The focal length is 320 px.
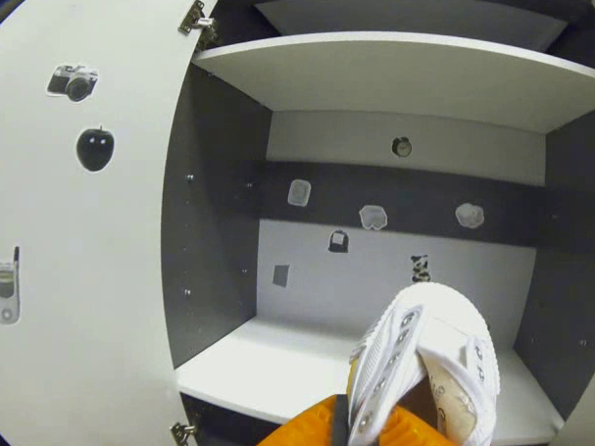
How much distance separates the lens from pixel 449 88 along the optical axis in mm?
335

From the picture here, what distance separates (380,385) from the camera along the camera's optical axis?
0.107 m

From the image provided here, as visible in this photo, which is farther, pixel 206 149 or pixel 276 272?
pixel 276 272

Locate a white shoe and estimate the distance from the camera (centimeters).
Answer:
(427,363), 11.2 centimeters

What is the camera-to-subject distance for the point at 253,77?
0.383 meters

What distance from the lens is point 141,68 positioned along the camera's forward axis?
0.238 metres

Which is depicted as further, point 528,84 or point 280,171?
point 280,171

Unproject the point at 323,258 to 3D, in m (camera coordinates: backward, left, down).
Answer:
(-0.555, -0.047, 0.071)

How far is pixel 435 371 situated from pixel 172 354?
345 mm

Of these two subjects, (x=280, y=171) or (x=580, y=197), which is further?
(x=280, y=171)

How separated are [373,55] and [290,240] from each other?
0.389 meters

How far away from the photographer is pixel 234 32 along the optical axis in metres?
0.363

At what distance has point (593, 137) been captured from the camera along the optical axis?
0.243m

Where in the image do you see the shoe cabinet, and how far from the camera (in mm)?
(409, 75), 322 mm

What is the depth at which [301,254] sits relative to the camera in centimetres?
56.9

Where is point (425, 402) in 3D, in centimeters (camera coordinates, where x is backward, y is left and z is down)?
(-11.4, -5.7, 9.5)

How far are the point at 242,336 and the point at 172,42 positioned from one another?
48.8 centimetres

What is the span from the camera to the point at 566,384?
217 millimetres

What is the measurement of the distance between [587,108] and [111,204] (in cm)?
53.9
